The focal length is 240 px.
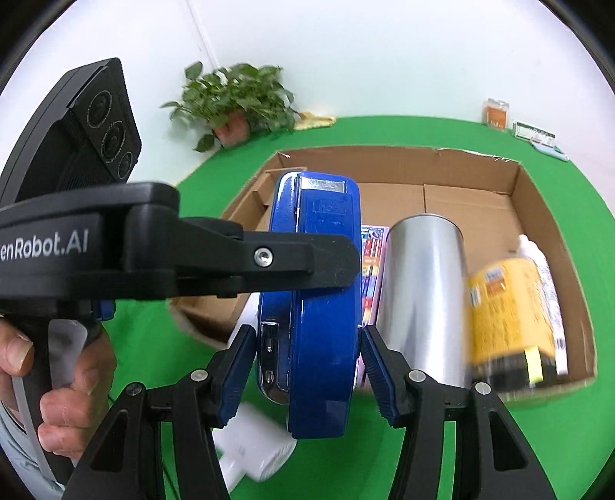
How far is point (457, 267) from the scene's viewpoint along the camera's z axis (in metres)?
0.18

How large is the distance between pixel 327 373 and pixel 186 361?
263 mm

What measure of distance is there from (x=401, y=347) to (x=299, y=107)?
3.132 feet

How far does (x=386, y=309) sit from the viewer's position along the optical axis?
7.35 inches

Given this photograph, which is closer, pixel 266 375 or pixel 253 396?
pixel 266 375

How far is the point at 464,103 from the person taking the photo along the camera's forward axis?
0.54 metres

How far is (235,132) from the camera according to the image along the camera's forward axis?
778 mm

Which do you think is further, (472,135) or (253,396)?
(472,135)

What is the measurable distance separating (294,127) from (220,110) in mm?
284

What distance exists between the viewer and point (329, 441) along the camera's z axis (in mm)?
185

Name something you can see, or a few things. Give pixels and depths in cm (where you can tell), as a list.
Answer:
- cardboard box (554, 231)
- blue stapler (319, 308): 10.4 cm

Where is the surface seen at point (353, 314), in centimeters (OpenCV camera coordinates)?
(2.1, 2.2, 10.7)

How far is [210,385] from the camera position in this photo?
7.1cm

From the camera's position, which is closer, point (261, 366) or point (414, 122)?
point (261, 366)

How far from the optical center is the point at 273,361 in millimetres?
114

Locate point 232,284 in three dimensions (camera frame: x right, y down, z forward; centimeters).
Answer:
(-2.4, 0.6, 7.2)

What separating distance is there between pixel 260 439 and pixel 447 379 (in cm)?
15.3

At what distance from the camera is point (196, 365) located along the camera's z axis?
273mm
